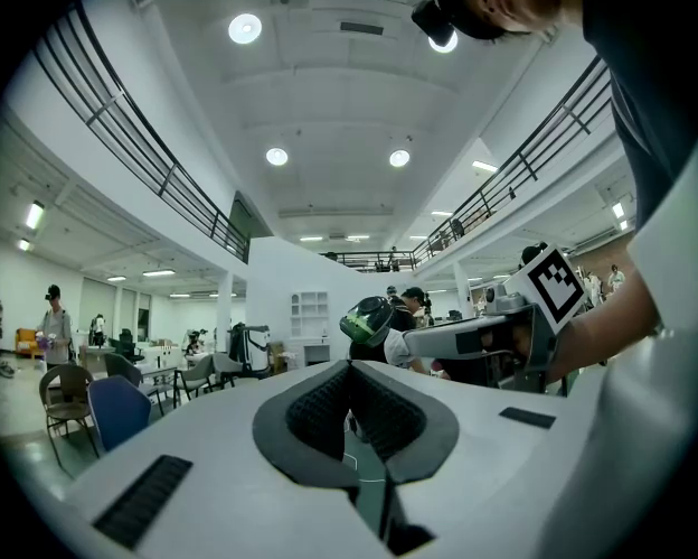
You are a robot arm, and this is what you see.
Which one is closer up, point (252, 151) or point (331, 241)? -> point (252, 151)
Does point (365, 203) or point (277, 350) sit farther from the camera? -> point (365, 203)
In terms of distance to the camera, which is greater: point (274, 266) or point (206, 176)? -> point (274, 266)
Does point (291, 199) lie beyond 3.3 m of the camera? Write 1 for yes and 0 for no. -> 1
